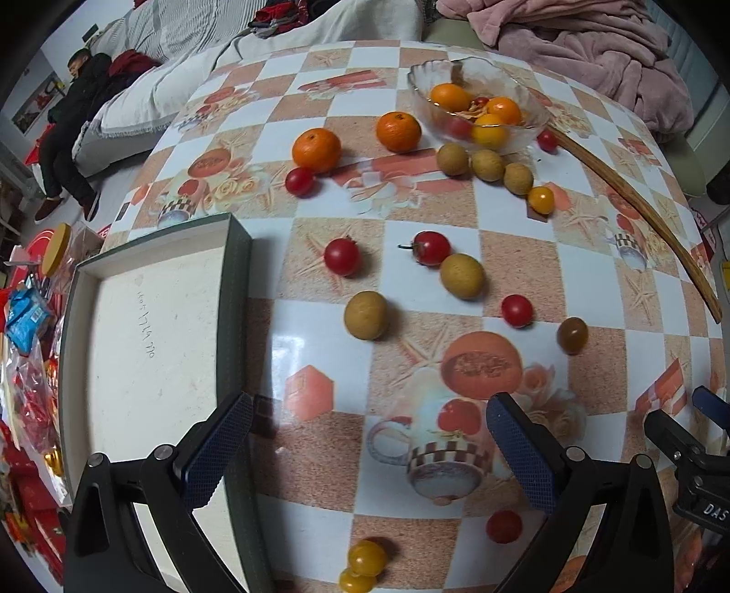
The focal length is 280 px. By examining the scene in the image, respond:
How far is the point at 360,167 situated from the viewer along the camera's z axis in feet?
0.662

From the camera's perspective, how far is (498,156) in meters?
0.173

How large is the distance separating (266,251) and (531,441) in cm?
18.7

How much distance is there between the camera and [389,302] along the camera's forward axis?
16.9cm

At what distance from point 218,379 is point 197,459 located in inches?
3.06

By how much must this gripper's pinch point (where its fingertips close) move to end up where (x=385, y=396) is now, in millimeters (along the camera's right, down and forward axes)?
(10, 13, 23)

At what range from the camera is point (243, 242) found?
0.570ft

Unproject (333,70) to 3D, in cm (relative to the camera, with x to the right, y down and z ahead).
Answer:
(-4.3, -30.4, 25.7)

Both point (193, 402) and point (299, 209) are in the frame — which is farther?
point (299, 209)

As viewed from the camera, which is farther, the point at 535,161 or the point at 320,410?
the point at 535,161

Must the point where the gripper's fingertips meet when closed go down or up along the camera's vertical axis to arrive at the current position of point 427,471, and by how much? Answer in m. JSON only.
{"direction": "down", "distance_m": 0.056}

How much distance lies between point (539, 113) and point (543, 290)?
16.3 cm

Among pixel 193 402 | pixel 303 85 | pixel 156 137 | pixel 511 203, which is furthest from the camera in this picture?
pixel 156 137

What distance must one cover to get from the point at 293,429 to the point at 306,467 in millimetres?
24

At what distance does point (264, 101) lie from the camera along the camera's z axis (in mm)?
247

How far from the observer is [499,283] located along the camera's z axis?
16.8 cm

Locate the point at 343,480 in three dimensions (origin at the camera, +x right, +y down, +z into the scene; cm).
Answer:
(-1.4, 9.7, 14.1)

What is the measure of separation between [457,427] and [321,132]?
0.219 meters

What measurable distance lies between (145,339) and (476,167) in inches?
11.25

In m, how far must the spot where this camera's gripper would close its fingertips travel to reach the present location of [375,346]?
0.035

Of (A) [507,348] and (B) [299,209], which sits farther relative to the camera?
(B) [299,209]

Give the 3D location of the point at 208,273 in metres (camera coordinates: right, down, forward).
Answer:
(-0.116, -0.028, 0.181)

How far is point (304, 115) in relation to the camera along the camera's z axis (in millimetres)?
229

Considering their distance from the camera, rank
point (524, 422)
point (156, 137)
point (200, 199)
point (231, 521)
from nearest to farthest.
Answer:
point (524, 422), point (231, 521), point (200, 199), point (156, 137)

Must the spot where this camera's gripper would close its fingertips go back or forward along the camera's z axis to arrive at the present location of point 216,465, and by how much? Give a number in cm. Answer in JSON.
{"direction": "back", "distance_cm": 5.9}

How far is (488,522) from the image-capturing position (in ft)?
0.394

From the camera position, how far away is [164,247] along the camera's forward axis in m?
0.177
